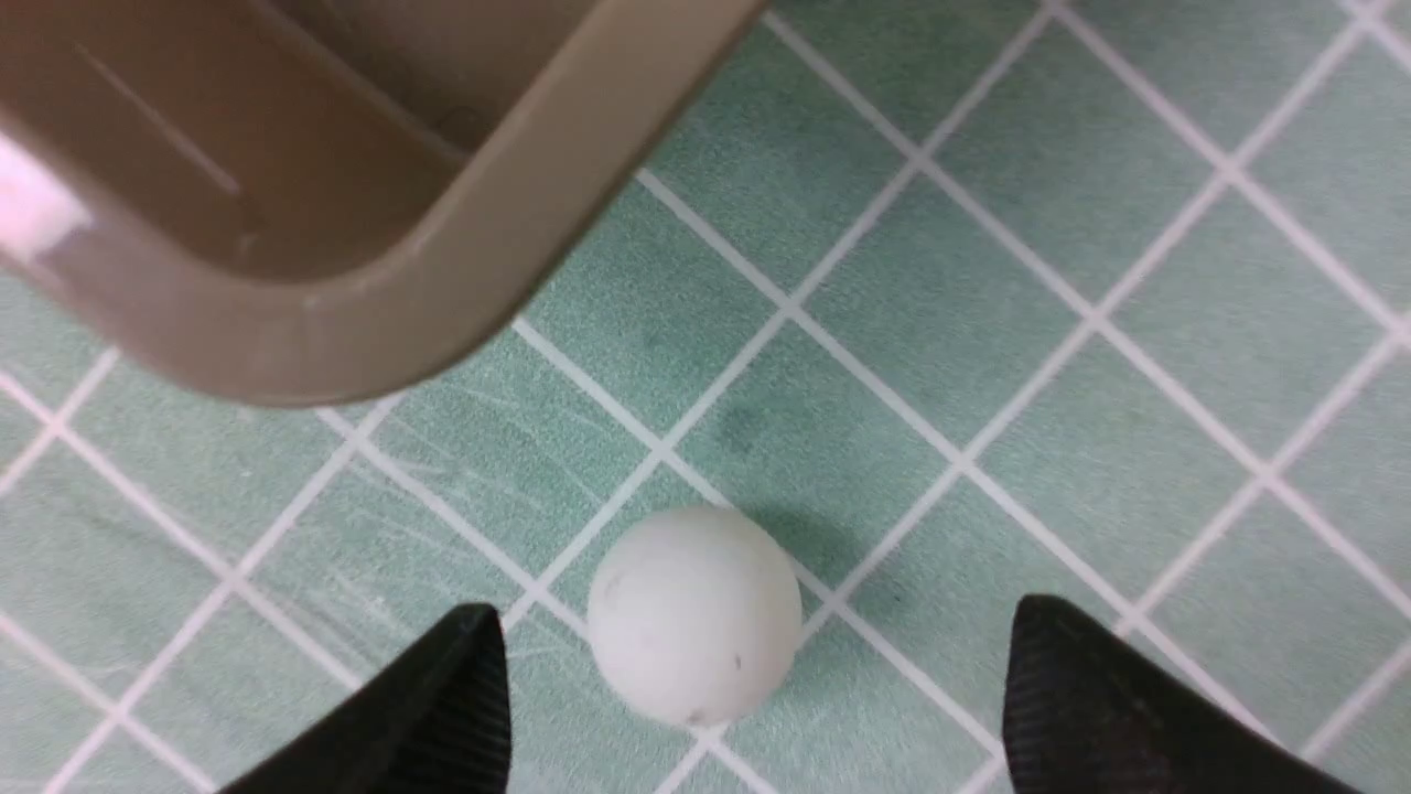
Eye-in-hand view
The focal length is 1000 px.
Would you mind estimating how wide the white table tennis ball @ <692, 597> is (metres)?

0.04m

